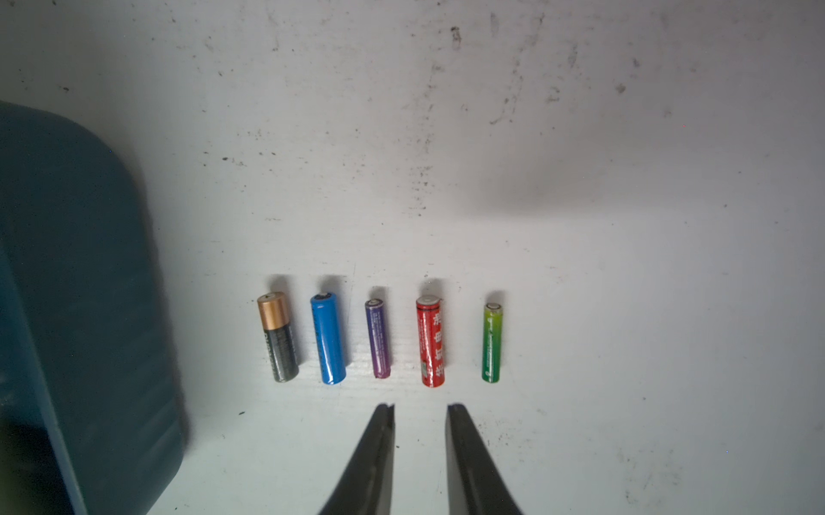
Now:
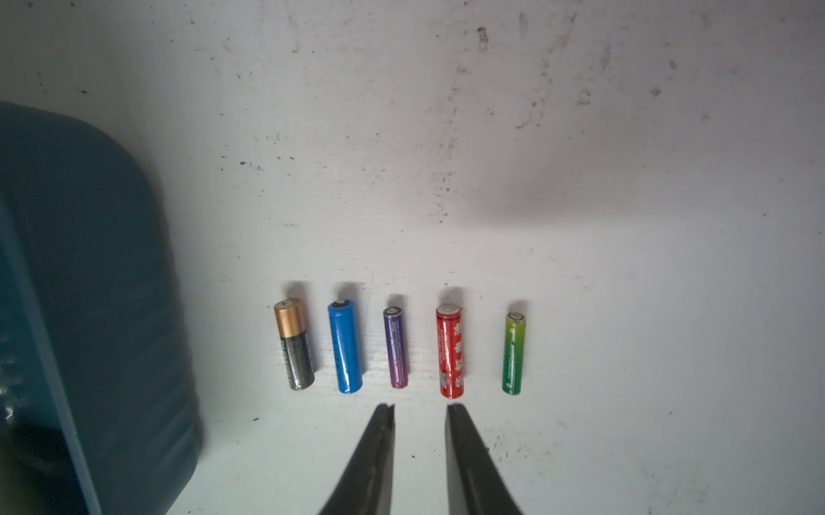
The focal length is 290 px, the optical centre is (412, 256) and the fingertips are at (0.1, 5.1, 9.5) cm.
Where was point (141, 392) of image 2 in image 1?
[124, 385]
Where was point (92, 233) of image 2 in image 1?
[74, 227]
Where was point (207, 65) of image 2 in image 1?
[189, 62]
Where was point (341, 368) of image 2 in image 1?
[324, 360]
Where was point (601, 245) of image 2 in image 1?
[573, 236]
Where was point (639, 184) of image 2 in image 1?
[607, 178]
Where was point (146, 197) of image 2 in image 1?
[129, 193]
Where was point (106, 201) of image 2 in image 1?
[88, 197]
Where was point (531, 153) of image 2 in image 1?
[505, 148]
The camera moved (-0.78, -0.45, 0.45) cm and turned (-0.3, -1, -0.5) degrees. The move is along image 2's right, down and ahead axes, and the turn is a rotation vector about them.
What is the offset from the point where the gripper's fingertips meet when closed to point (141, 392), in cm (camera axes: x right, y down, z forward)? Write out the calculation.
Match in image 1: (124, 385)
Lens distortion: small
With the camera's turn undone = (124, 385) rotated by (0.3, 1, 0.5) degrees = (133, 379)
Disparity in y = 379 − 392 = -13 px
Pixels from centre = 379 − 256 = 123 px
Depth = (focal length × move down − pixels from centre × move ahead) ÷ disparity = (290 × (-0.45) − 123 × 0.45) ÷ (-13) = (-130.5 − 55.35) ÷ (-13) = -185.85 ÷ (-13) = 14.3 cm
Right of the camera ≈ -13.4 cm
Down from the camera ≈ 6.2 cm
From the fingertips = (right, down, depth) − fingertips = (-13.4, 6.2, 14.3) − (0.1, 5.1, 9.5) = (-13.5, 1.1, 4.8) cm
Is that point where the fingertips would close? no
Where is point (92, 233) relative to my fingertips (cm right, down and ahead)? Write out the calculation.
Match in image 1: (74, 227)
Lens distortion: small, but non-square pixels can throw off triangulation
Depth by eye ≈ 12.0 cm
Right of the camera = (x − centre x) × depth ÷ focal length = (92 − 412) × 12.0 ÷ 290 = -13.2 cm
Down from the camera = (y − centre y) × depth ÷ focal length = (233 − 256) × 12.0 ÷ 290 = -1.0 cm
From the fingertips = (right, down, depth) − fingertips = (-13.2, -1.0, 12.0) − (0.1, 5.1, 9.5) = (-13.3, -6.1, 2.5) cm
Is that point where the fingertips would close? no
